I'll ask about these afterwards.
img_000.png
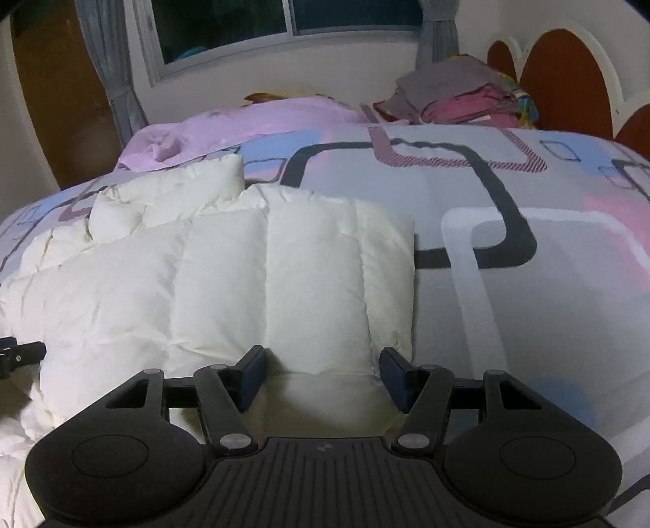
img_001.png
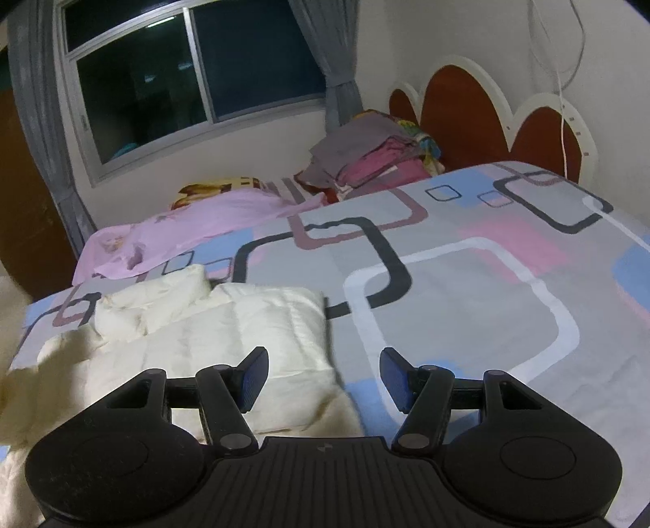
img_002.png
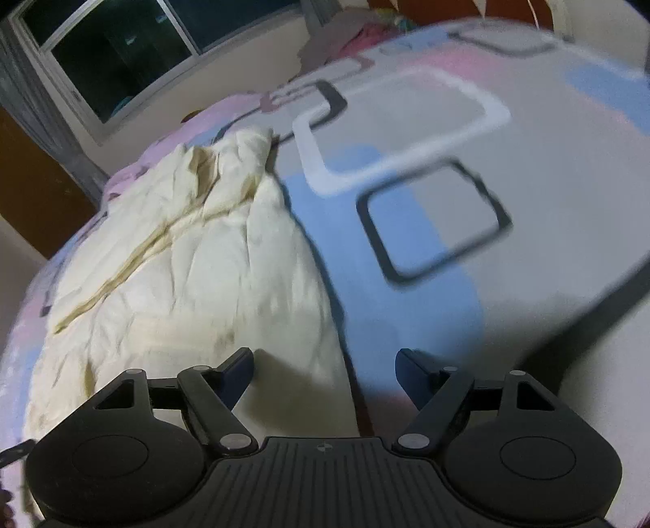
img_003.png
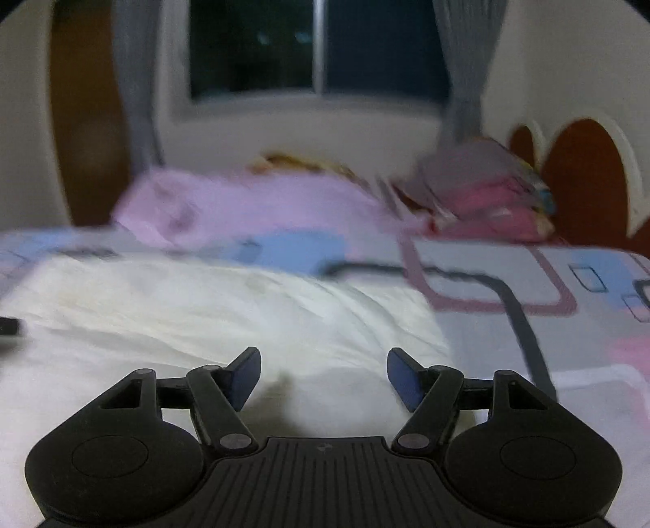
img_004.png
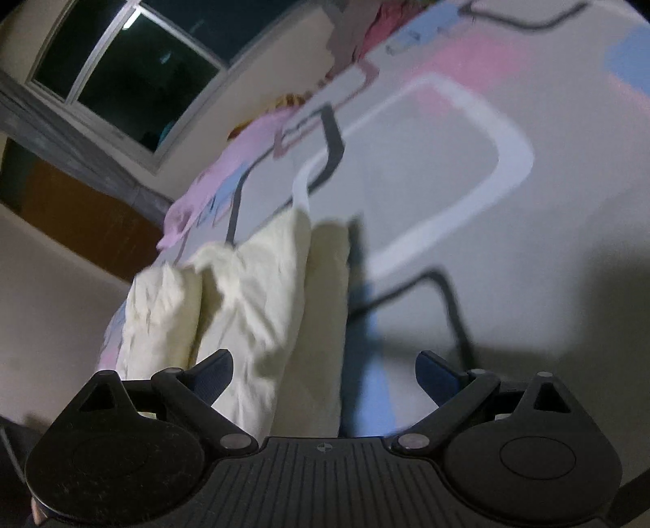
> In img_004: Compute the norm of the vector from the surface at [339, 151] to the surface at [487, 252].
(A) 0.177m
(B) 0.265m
B
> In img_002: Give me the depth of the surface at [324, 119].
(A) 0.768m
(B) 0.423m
B
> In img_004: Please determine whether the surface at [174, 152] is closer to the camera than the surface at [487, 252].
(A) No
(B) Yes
A
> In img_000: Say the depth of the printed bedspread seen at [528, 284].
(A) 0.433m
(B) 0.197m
B
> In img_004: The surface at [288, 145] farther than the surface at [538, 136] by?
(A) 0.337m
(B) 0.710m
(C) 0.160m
A
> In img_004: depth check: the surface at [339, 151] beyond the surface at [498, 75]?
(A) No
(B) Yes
B
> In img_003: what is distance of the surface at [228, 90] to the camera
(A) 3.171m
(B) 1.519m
B
